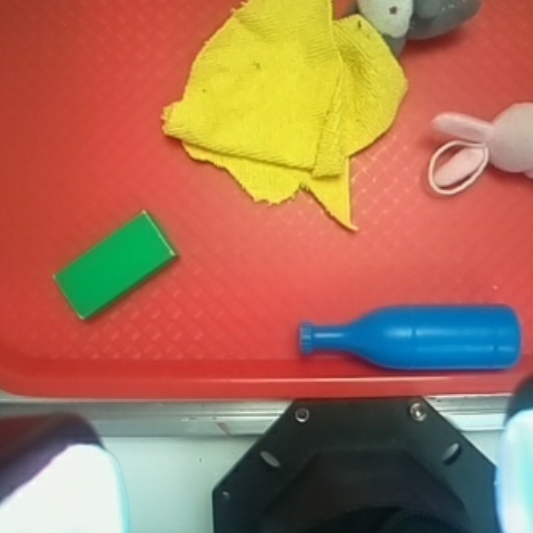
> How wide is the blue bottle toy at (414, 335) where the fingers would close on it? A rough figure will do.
approx. 3 cm
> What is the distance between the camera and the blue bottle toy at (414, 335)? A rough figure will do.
approx. 27 cm
